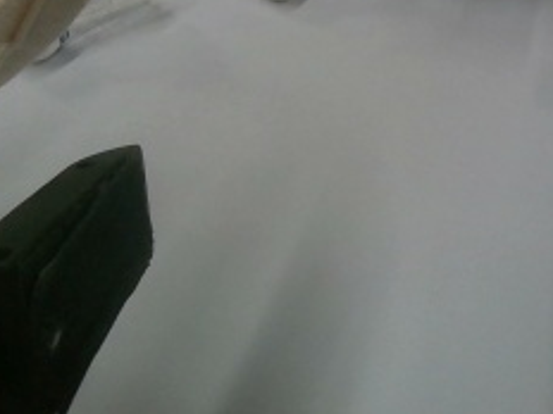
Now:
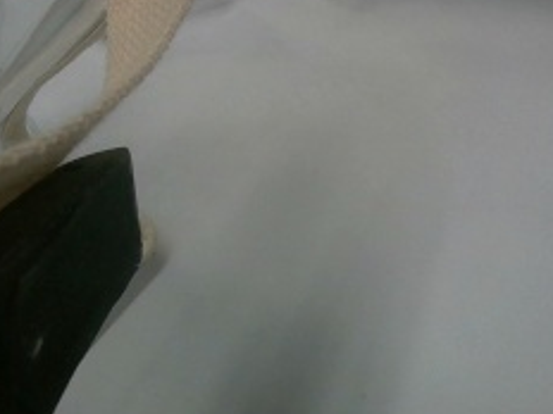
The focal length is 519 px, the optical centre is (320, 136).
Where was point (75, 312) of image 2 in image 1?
on the gripper
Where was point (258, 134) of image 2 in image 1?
[193, 183]
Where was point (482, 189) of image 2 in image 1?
[445, 244]
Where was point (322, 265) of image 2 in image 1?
[260, 354]
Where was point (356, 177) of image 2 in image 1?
[303, 235]
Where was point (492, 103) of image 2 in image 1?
[458, 134]
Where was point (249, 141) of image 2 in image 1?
[181, 193]
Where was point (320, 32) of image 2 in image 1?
[270, 50]
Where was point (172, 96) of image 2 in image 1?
[96, 137]
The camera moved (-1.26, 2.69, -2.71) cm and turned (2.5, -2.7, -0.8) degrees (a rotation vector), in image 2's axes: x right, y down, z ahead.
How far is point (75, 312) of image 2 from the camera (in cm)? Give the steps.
In image 1: it moves with the camera, so can't triangulate
Depth ~ 6.8 cm
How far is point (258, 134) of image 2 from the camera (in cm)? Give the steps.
In image 1: (193, 183)
Lens distortion: small
With the camera's turn undone = (193, 183) rotated by (-2.5, 2.7, 0.8) degrees = (217, 204)
Disparity in y = 204 - 134 = 70 px
Pixels from centre = 204 - 136 = 68 px
Depth = (focal length * move down - pixels from centre * move ahead) / disparity = (519 * 2.69 - 68 * (-2.71)) / 70 = (1396.11 - (-184.28)) / 70 = 1580.39 / 70 = 22.6 cm
